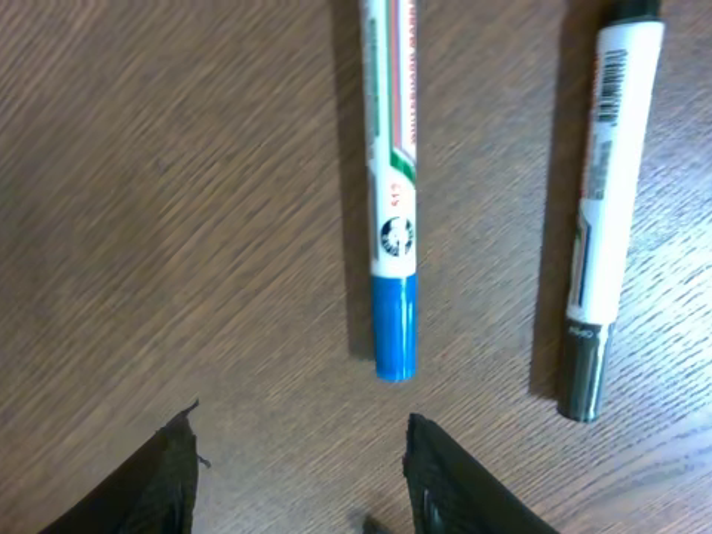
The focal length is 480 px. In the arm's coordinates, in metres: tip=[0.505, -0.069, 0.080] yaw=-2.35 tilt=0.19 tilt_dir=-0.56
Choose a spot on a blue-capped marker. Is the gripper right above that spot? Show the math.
Blue-capped marker: pixel (390, 178)
Spot straight below the gripper: (315, 302)
Error right in the image: about 0.024 m
Error up in the image: about 0.047 m
Image right, in the arm's axes = (cos(yaw), sin(yaw)) = (cos(-2.35), sin(-2.35)) = (-0.703, -0.711)
Image up, in the arm's axes = (-sin(yaw), cos(yaw)) = (0.711, -0.703)
Move = error right * image right + error up * image up = 0.024 * (-0.703, -0.711) + 0.047 * (0.711, -0.703) = (0.017, -0.050) m
Goal = tip + move = (0.505, -0.069) + (0.017, -0.050) = (0.522, -0.119) m
Length of the move = sqrt(0.017^2 + (-0.050)^2) = 0.053 m
Lined up (within 0.02 m)? 0.053 >= 0.02, so no
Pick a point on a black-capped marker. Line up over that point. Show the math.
Black-capped marker: pixel (605, 195)
Spot straight below the gripper: (315, 302)
Error right in the image: about 0.093 m
Error up in the image: about 0.043 m
Image right, in the arm's axes = (cos(yaw), sin(yaw)) = (cos(-2.35), sin(-2.35)) = (-0.703, -0.711)
Image up, in the arm's axes = (-sin(yaw), cos(yaw)) = (0.711, -0.703)
Move = error right * image right + error up * image up = 0.093 * (-0.703, -0.711) + 0.043 * (0.711, -0.703) = (-0.035, -0.096) m
Goal = tip + move = (0.505, -0.069) + (-0.035, -0.096) = (0.470, -0.165) m
Length of the move = sqrt((-0.035)^2 + (-0.096)^2) = 0.102 m
Lined up before moving (within 0.02 m)? 0.102 >= 0.02, so no
